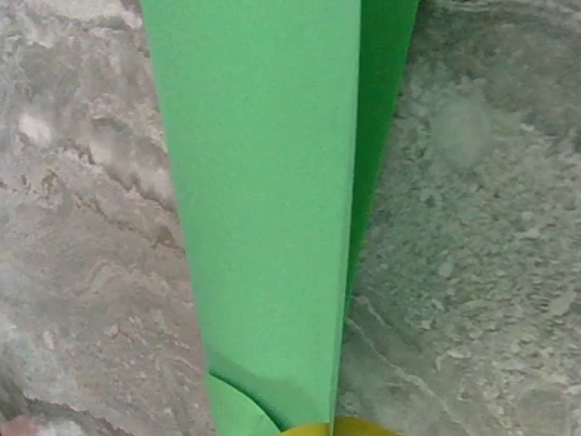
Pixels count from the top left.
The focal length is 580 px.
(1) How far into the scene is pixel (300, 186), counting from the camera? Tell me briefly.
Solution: Looking through the camera, pixel (300, 186) is about 118 mm away.
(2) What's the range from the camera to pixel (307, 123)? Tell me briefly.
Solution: The camera depth at pixel (307, 123) is 112 mm.
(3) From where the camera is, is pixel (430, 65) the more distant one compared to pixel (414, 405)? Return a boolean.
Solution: False
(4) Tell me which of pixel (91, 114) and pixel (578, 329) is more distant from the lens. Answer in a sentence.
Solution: Depth comparison of pixel (91, 114) and pixel (578, 329): the farther is pixel (91, 114).
